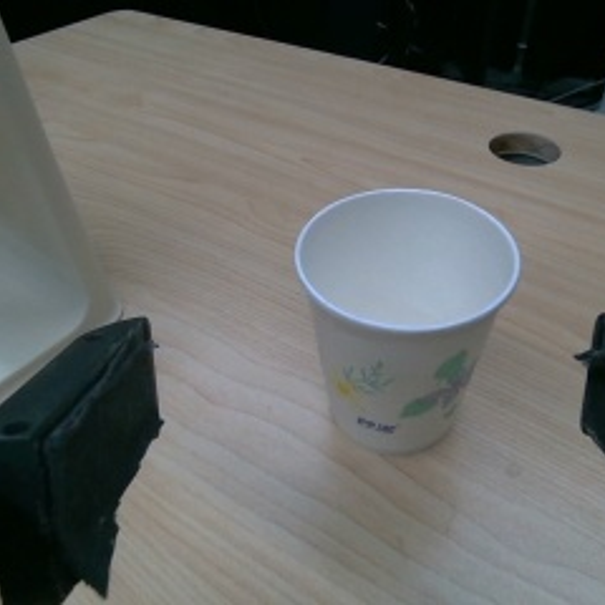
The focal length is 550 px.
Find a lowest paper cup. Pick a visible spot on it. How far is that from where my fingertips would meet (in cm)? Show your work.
Where the fingertips would meet: at (367, 334), depth ≈ 11.2 cm
Lowest paper cup: at (409, 260), depth ≈ 21.4 cm
Forward = object depth − fingertip depth = 21.4 − 11.2 = 10.2 cm
Right of the fingertips ≈ 2.4 cm
Down from the fingertips ≈ -2.3 cm
Total distance = √(forward² + right² + down²) = √(10.2² + 2.4² + (-2.3)²) = 10.7 cm
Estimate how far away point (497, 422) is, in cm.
22.3
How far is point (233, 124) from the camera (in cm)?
42.9
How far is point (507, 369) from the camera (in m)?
0.243
